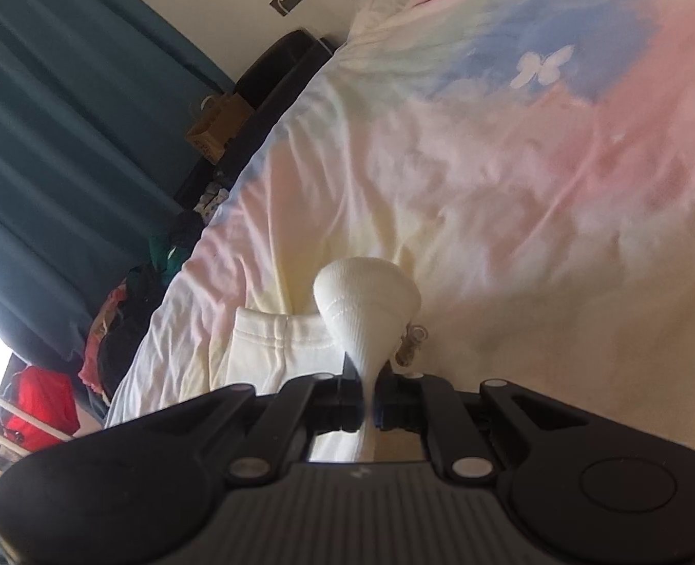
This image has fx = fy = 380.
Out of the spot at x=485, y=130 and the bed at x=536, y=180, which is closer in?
bed at x=536, y=180
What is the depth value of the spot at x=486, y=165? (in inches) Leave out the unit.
10
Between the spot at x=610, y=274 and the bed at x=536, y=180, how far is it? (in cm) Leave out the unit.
9
